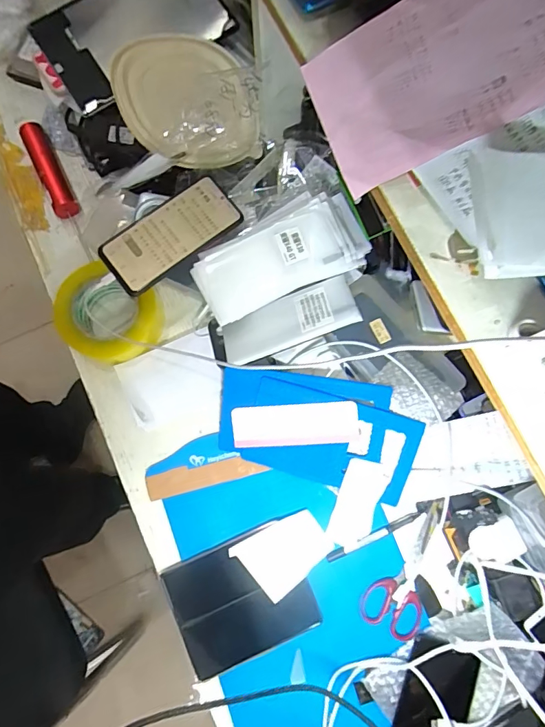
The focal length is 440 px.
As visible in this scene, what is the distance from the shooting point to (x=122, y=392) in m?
0.584

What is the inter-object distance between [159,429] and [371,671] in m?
0.382

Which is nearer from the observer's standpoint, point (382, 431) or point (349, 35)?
point (349, 35)

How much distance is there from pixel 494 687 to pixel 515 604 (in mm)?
97

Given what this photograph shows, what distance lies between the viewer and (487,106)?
341mm

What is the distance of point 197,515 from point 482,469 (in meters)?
0.352

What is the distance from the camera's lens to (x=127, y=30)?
665 millimetres

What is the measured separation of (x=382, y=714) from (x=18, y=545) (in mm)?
500

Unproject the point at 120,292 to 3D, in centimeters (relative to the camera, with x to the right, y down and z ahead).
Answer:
(-21.3, -9.9, 61.8)

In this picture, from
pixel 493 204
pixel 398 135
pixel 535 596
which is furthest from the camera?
pixel 535 596

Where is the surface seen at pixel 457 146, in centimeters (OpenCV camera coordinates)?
(14.5, -16.9, 34.6)

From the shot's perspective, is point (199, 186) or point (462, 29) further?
point (199, 186)

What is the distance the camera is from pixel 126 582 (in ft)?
4.240

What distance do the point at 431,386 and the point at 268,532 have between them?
26.2 centimetres

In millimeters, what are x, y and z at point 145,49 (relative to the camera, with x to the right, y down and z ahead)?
(-167, -412, 581)

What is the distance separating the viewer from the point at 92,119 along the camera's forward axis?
2.020 ft

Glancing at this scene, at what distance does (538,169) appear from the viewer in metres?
0.328

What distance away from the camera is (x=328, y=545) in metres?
0.539

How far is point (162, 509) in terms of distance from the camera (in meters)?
0.556

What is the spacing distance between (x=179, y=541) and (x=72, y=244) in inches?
17.21

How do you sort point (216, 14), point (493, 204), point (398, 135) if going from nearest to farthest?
point (493, 204) < point (398, 135) < point (216, 14)

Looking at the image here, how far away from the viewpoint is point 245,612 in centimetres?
52.6

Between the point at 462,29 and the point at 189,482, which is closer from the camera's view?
the point at 462,29
